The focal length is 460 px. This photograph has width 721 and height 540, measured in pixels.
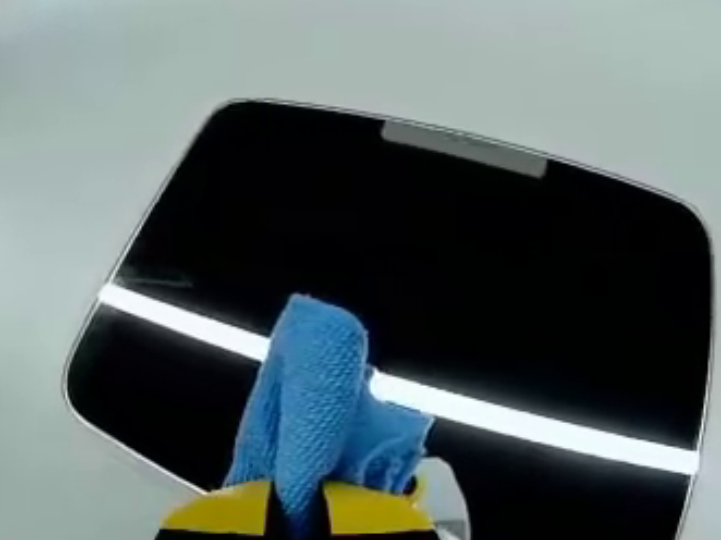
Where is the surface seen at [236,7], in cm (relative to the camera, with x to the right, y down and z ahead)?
(-7.6, -17.9, 26.6)

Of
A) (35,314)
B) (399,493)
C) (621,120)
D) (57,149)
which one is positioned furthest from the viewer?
(57,149)

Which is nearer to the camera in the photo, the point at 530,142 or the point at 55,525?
the point at 55,525

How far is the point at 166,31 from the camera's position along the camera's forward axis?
0.871 feet

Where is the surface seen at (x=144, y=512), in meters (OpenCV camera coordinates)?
(-0.071, 0.085, 0.129)

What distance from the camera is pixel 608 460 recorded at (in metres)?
0.121

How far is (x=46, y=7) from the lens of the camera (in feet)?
1.133

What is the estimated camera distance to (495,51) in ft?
0.719

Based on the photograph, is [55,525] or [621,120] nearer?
[55,525]

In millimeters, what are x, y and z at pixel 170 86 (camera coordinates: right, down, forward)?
(-104, -107, 232)

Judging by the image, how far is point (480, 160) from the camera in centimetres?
17.8

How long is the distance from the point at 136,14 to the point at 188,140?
18.2 centimetres

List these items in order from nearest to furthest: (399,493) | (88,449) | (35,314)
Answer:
(399,493) → (88,449) → (35,314)

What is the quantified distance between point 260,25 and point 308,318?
0.215 meters

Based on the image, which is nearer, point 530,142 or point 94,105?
point 530,142

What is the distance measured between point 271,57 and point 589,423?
0.230 m

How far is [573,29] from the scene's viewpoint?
0.227 m

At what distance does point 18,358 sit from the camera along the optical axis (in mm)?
160

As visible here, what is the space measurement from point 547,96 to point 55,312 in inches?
9.88

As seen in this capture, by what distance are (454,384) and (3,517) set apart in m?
0.186

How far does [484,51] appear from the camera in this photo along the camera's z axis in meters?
0.219

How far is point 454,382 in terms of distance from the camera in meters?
0.139

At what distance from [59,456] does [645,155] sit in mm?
282
